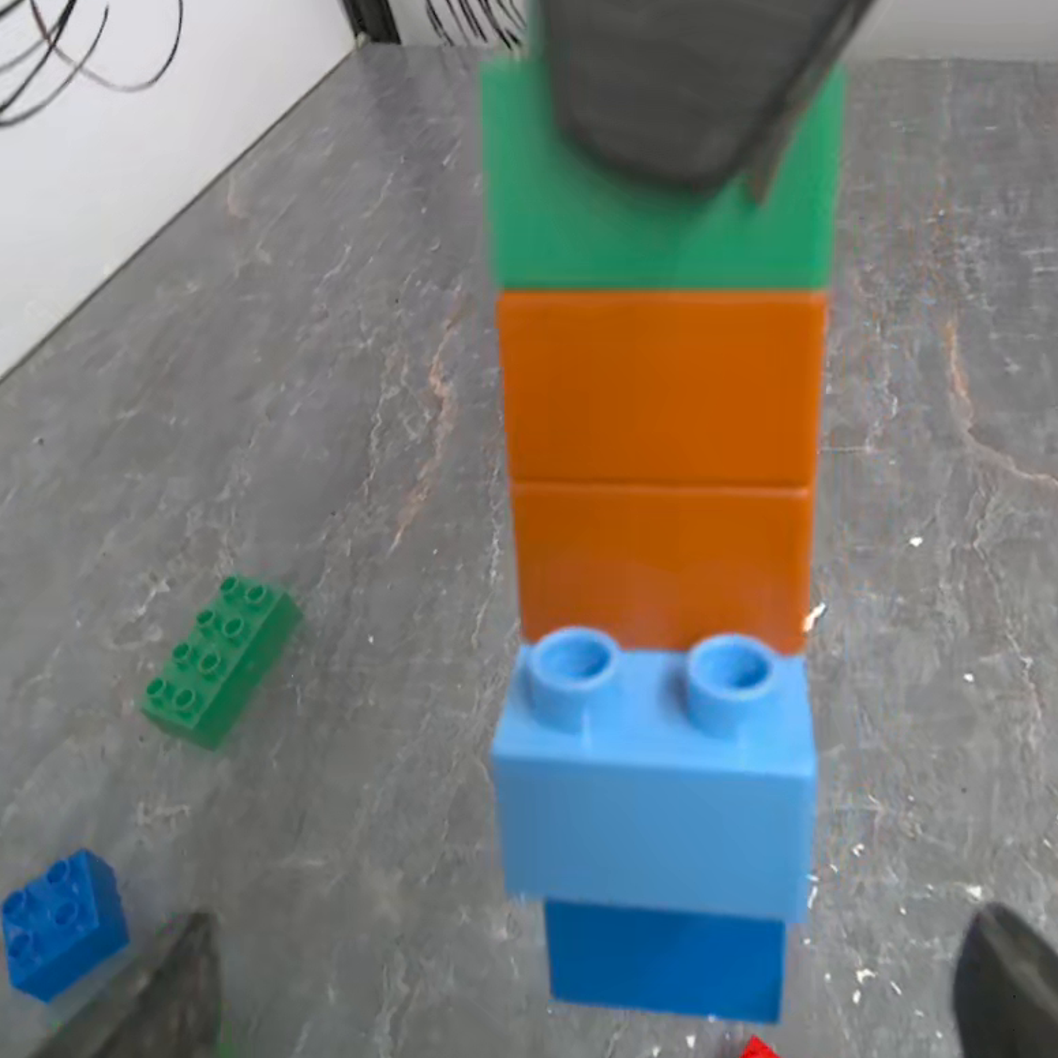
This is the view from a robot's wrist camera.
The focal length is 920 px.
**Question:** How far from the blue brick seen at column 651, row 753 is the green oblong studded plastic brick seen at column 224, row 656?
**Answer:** My estimate is 334 millimetres.

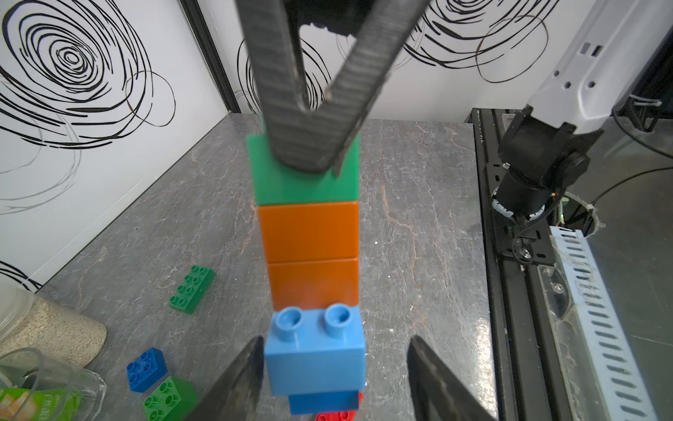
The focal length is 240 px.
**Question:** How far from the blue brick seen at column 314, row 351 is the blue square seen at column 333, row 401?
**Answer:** My estimate is 29 millimetres.

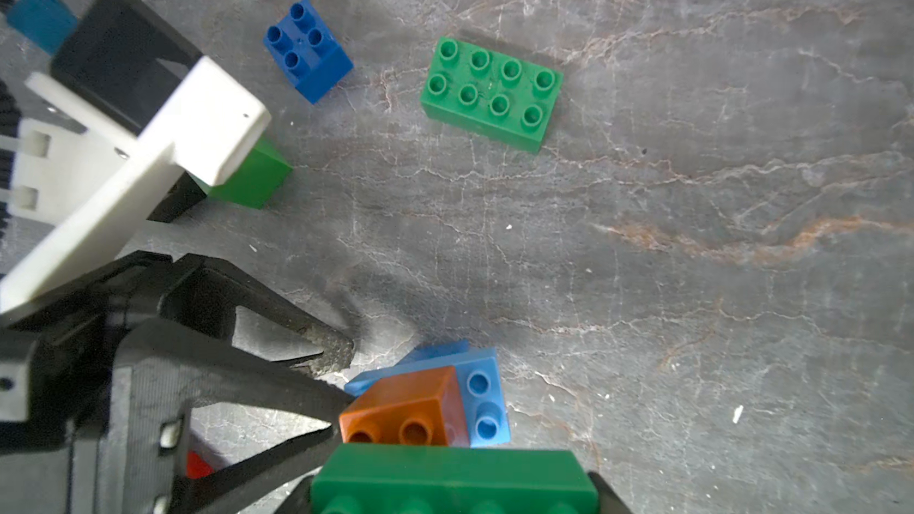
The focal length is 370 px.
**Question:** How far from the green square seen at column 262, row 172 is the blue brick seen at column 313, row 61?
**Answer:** My estimate is 60 millimetres.

